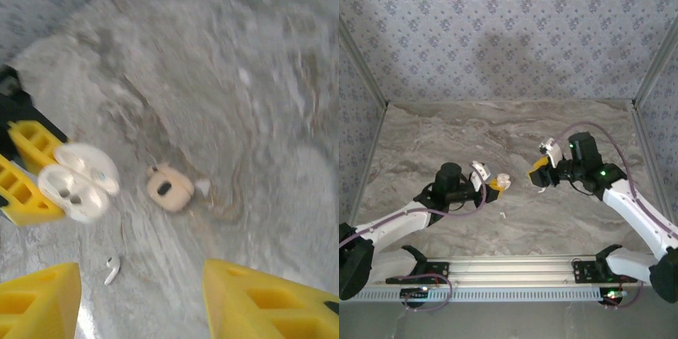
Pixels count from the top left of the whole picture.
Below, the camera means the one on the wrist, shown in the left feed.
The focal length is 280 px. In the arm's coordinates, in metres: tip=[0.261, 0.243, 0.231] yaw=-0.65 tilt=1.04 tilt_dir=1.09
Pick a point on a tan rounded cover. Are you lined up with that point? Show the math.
Tan rounded cover: at (169, 188)
Spot straight below the gripper: (202, 320)
Offset right in the image ~ -0.017 m
Offset up in the image ~ 0.134 m
Image right, in the arm's axes = (cos(yaw), sin(yaw)) = (cos(-0.65), sin(-0.65)) = (0.796, -0.605)
Image up, in the arm's axes = (-sin(yaw), cos(yaw)) = (0.605, 0.796)
Move = offset right * image right + offset up * image up = -0.017 * (0.796, -0.605) + 0.134 * (0.605, 0.796) = (0.068, 0.117) m
Target = tip + move = (0.261, 0.243) + (0.068, 0.117) = (0.329, 0.360) m
Length of the move = sqrt(0.068**2 + 0.117**2) = 0.135 m
Lined up (within 0.02 m)? 0.135 >= 0.02, so no
